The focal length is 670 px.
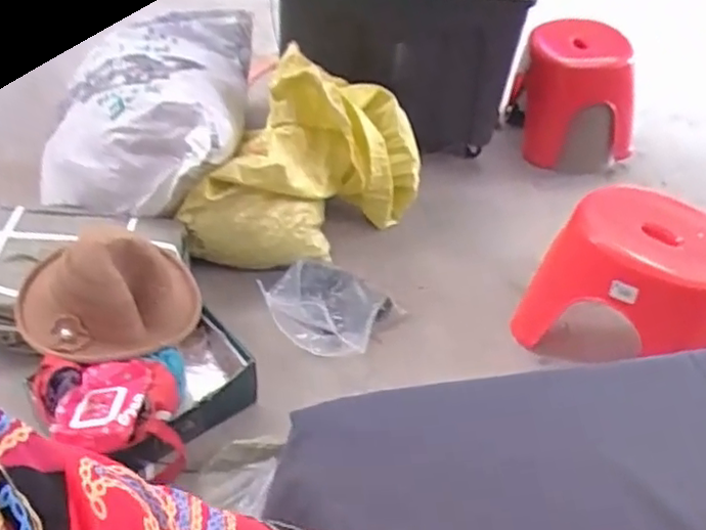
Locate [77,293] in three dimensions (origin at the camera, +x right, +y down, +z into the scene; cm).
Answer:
(-42.1, 4.3, 102.2)

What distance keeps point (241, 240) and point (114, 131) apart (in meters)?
0.303

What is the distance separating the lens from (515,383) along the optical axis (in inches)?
22.30

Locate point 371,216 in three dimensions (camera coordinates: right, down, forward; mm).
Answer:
(40, -103, 1421)

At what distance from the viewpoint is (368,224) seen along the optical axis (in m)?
1.431

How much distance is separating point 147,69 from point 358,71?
2.345 ft

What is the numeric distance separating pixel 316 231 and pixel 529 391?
2.638 feet

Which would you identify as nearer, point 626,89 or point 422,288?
point 422,288

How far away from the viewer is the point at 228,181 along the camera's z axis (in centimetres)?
122.0

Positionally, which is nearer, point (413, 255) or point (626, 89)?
point (413, 255)

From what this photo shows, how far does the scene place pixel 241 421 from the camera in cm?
107.1

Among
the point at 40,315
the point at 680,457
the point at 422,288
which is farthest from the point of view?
the point at 422,288

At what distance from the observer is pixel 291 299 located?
121.7cm

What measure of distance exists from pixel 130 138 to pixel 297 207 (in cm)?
33.1

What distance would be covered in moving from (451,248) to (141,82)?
72.2cm

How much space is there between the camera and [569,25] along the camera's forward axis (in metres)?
1.849

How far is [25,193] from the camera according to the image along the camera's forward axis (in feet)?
5.031

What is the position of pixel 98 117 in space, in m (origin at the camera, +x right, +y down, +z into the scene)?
(-0.464, -0.270, 1.221)

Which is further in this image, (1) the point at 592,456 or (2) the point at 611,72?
(2) the point at 611,72

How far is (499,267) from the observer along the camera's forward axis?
4.839ft

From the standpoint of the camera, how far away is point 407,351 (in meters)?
1.268

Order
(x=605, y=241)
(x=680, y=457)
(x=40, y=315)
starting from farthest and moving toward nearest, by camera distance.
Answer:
(x=605, y=241) → (x=40, y=315) → (x=680, y=457)

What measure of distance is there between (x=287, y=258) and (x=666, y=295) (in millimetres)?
687
